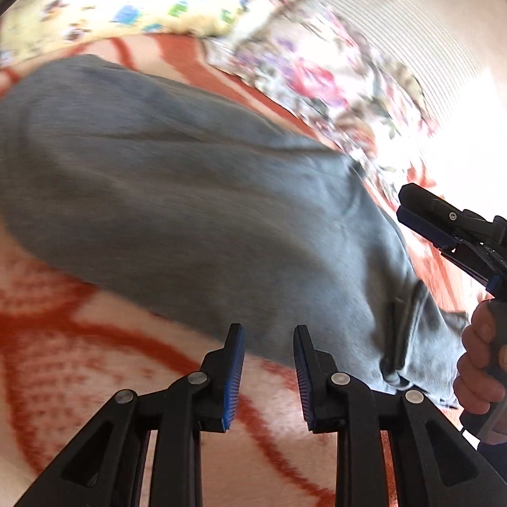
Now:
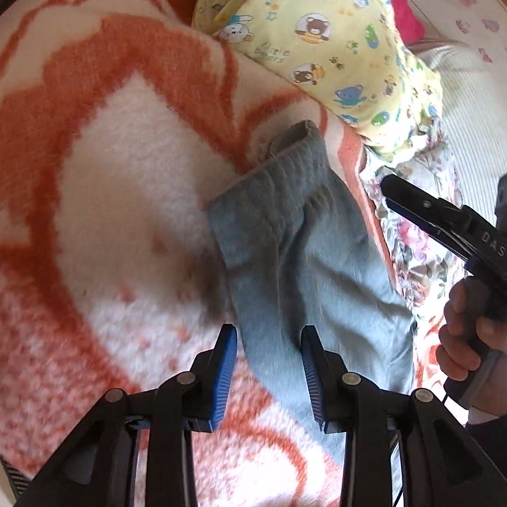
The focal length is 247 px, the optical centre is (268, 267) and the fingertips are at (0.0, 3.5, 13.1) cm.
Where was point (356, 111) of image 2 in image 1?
[152, 20]
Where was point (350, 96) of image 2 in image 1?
[128, 15]
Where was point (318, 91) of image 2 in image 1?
[95, 32]
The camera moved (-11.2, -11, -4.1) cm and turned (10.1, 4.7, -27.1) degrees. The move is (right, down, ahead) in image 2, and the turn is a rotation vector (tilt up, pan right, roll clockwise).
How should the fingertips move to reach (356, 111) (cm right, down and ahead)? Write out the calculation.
Match in image 1: (152, 20)
Lens distortion: too large to triangulate
Depth by eye: about 22.7 cm
Right of the camera: about 10.0 cm
Down from the camera: about -17.7 cm
From the fingertips = (right, down, depth) - fingertips = (10.0, -17.7, 22.7) - (0.0, 3.5, 13.1) = (10.0, -21.2, 9.6) cm
Between the fingers? no
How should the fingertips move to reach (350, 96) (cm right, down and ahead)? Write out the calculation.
Match in image 1: (128, 15)
Lens distortion: too large to triangulate
Depth by eye: about 20.1 cm
Right of the camera: about 8.5 cm
Down from the camera: about -17.8 cm
From the fingertips = (right, down, depth) - fingertips = (8.5, -17.8, 20.1) - (0.0, 3.5, 13.1) = (8.5, -21.3, 7.0) cm
Between the fingers? no
